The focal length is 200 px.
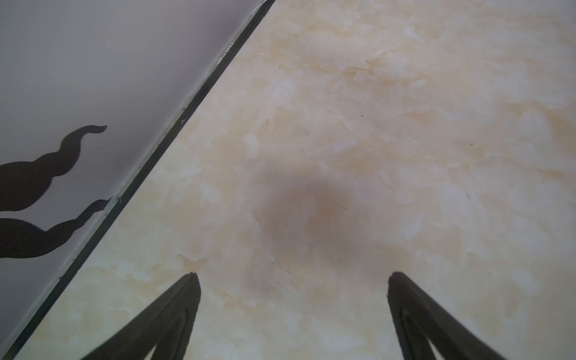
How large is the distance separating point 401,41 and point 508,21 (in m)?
0.115

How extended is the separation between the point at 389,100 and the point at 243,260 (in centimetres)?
19.1

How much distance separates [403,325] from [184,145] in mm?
210

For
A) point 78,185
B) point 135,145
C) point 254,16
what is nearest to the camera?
point 78,185

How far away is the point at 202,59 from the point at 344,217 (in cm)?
25.5

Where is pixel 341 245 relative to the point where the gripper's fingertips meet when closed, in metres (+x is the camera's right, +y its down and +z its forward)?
(0.040, 0.004, 0.064)

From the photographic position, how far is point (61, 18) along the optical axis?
0.155 metres

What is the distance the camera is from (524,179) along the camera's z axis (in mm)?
161

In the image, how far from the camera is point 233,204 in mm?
176

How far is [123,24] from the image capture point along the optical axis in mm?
188

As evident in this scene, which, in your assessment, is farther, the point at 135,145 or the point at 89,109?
the point at 135,145

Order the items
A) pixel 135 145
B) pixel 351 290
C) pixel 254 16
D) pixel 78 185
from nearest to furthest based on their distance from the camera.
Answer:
1. pixel 351 290
2. pixel 78 185
3. pixel 135 145
4. pixel 254 16

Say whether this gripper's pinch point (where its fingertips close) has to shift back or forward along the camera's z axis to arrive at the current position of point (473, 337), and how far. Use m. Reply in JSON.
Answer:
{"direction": "back", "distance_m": 0.033}

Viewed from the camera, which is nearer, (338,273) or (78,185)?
(338,273)

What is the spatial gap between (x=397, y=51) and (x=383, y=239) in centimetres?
18.4

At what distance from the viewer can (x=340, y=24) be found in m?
0.236

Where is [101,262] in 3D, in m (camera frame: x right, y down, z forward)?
(-0.161, 0.073, 0.171)

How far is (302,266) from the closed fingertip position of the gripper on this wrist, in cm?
6.5

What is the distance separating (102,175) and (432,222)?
0.327m

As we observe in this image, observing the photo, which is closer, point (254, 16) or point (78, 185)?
point (78, 185)

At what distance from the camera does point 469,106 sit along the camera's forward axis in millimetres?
186

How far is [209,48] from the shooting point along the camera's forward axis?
26.6 cm

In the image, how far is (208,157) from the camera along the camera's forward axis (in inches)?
7.64

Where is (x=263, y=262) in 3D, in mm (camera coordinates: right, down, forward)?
(-22, 67, 159)

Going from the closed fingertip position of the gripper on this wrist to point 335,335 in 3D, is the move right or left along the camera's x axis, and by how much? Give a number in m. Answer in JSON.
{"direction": "right", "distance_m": 0.032}

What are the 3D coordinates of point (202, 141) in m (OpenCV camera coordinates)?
(-0.088, -0.028, 0.201)

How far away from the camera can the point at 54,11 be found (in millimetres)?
150
